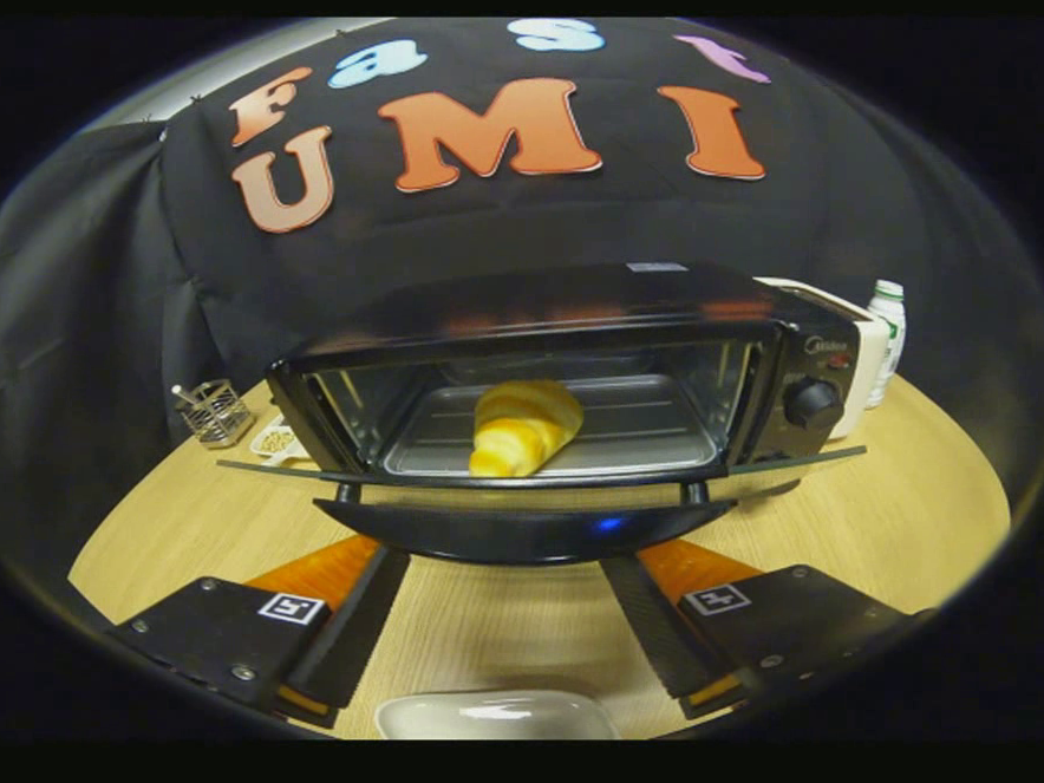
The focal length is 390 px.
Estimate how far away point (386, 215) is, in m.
0.694
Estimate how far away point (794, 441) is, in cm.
19.6
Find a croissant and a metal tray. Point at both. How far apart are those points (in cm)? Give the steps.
Croissant: pixel (527, 422), depth ≈ 27.4 cm
Metal tray: pixel (643, 436), depth ≈ 29.0 cm
Difference across the image ≈ 9.5 cm
Depth difference = 29.0 − 27.4 = 1.6 cm
Total distance = √(difference across the image² + depth difference²) = √(9.5² + 1.6²) = 9.6 cm
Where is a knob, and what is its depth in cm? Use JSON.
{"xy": [810, 400], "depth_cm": 17.1}
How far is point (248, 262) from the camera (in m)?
0.806
